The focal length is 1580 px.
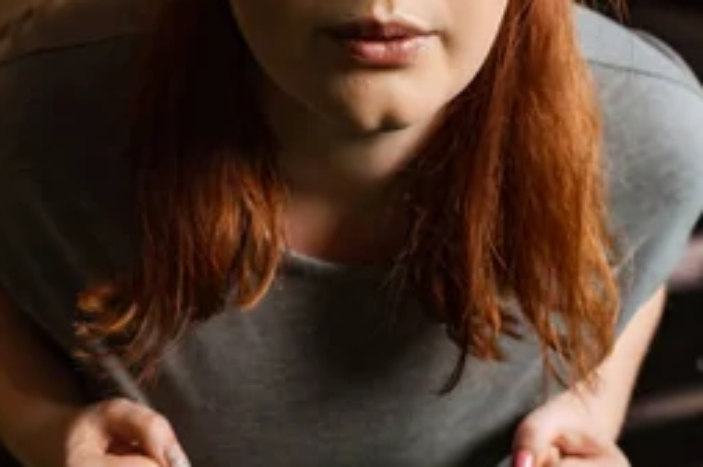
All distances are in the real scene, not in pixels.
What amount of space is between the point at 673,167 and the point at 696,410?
0.55 metres

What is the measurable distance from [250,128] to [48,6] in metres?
0.15

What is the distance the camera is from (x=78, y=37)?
724 millimetres

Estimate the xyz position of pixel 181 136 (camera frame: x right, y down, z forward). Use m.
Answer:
(-0.07, -0.04, 0.67)

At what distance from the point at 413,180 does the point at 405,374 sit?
9 centimetres

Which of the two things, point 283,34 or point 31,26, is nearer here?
point 283,34

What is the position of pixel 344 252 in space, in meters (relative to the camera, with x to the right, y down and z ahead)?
(0.00, 0.01, 0.71)

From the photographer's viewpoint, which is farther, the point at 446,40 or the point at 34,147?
the point at 34,147

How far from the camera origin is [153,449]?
66cm

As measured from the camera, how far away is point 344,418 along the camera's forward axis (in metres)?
0.72

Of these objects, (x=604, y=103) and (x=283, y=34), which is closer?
(x=283, y=34)

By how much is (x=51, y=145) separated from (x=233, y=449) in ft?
0.53

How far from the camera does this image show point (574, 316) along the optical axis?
693 mm

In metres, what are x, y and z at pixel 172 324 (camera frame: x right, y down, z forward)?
(-0.08, 0.04, 0.68)

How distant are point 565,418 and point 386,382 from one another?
0.08m

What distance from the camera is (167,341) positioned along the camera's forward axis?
69 centimetres

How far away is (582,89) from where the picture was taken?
68 centimetres

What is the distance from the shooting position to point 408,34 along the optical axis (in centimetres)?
58

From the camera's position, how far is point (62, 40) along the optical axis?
28.6 inches

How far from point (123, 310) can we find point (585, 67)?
8.8 inches

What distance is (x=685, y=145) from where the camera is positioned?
0.75 m
